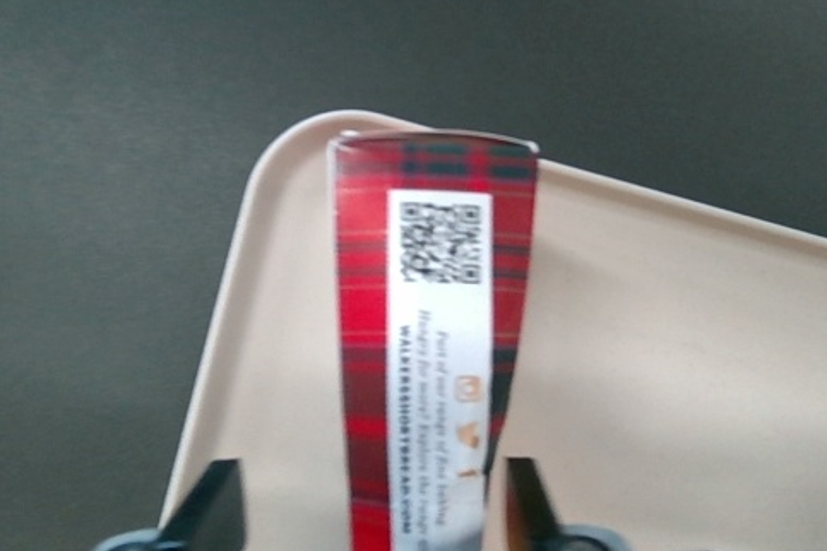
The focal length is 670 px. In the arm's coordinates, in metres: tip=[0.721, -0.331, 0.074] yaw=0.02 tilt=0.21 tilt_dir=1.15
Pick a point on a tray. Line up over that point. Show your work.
Tray: pixel (687, 360)
Spot straight below the gripper: (366, 478)
Gap right in the picture ≈ 0.116 m
Gap up in the picture ≈ 0.019 m
Picture right, in the arm's axes = (cos(yaw), sin(yaw)) = (cos(0.02), sin(0.02)) = (1.000, 0.020)
Picture up, in the arm's axes = (-sin(yaw), cos(yaw)) = (-0.020, 1.000)
Move = gap right × picture right + gap up × picture up = 0.116 × (1.000, 0.020) + 0.019 × (-0.020, 1.000) = (0.116, 0.021) m
Target = tip + move = (0.721, -0.331) + (0.116, 0.021) = (0.837, -0.310) m
Distance to move = √(0.116² + 0.021²) = 0.118 m
Lined up already (within 0.02 m)? 0.118 ≥ 0.02, so no
